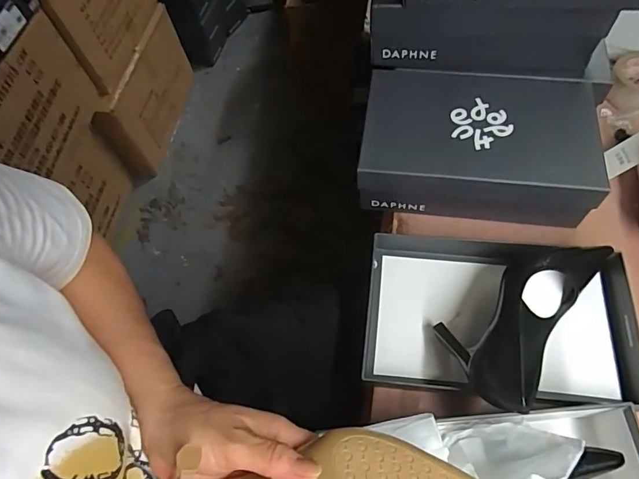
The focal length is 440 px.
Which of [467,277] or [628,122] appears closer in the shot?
[467,277]

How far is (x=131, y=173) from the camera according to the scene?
1429 mm

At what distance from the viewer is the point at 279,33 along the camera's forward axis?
1.685 meters

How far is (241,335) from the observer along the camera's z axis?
21.51 inches

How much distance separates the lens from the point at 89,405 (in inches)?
10.40

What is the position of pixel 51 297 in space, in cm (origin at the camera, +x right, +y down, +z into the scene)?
(-16.5, 3.6, 28.7)

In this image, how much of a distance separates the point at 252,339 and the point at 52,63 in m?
0.908

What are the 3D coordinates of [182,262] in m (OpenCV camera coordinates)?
(-0.418, 0.070, 1.396)

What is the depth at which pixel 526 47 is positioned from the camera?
21.89 inches

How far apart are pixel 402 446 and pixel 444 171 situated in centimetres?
33.7

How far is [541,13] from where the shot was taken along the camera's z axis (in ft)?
1.695

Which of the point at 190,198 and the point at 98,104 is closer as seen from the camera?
the point at 98,104

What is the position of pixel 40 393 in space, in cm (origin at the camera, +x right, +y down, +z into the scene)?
(-14.4, 8.0, 24.0)

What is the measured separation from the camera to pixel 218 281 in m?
1.382

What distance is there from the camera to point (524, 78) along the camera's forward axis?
23.11 inches

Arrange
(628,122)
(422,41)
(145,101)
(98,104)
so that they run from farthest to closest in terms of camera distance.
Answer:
1. (145,101)
2. (98,104)
3. (628,122)
4. (422,41)

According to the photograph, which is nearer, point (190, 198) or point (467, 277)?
point (467, 277)

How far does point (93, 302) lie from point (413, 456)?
26.5 centimetres

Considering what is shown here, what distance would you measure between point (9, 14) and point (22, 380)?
0.920 meters

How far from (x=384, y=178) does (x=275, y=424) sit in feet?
1.078

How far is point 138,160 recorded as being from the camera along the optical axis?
1.428 metres

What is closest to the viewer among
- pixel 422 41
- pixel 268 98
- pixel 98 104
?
pixel 422 41

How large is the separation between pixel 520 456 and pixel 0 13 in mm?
1090
